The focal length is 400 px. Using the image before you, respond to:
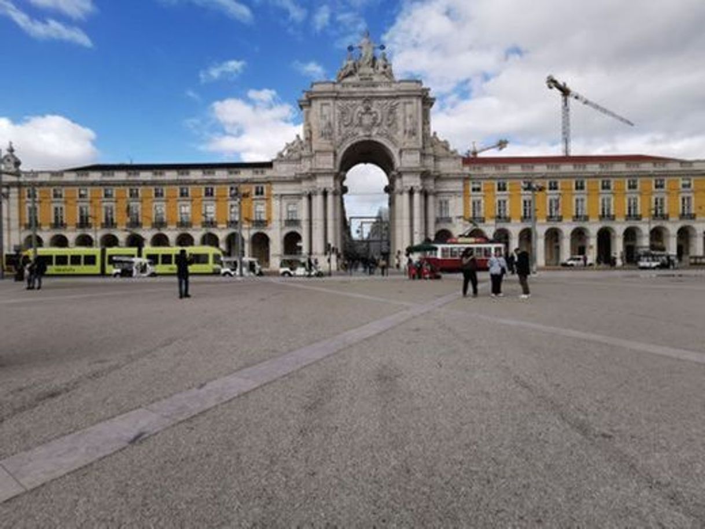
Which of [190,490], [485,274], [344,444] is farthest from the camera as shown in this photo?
[485,274]

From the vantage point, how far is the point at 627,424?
3.26 metres

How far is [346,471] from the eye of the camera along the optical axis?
2.60m

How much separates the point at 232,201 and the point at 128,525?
195 feet

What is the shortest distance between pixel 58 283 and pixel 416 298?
2445 cm

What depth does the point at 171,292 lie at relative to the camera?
17.2 m

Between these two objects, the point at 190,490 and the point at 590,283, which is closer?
the point at 190,490

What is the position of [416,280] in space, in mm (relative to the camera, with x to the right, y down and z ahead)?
(4260, 1060, 26672)

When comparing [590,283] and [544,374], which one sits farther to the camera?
[590,283]

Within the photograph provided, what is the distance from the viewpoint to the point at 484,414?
138 inches

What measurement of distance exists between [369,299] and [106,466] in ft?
36.9

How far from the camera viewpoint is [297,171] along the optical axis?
5734cm

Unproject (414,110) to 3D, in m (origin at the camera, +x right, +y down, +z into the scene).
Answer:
(8.22, -20.50, 53.41)

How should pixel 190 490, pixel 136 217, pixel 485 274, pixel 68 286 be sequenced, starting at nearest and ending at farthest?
1. pixel 190 490
2. pixel 68 286
3. pixel 485 274
4. pixel 136 217

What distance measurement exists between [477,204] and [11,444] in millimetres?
58768

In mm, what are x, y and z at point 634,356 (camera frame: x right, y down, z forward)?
(3807, 1246, 5402)

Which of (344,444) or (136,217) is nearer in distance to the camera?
(344,444)

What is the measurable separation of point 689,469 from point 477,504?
4.94ft

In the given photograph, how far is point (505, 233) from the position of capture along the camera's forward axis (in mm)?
58781

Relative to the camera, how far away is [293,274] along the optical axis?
139ft

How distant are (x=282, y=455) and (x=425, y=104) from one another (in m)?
60.1

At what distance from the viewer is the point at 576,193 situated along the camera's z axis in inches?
2260

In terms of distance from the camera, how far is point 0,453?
2.87 metres
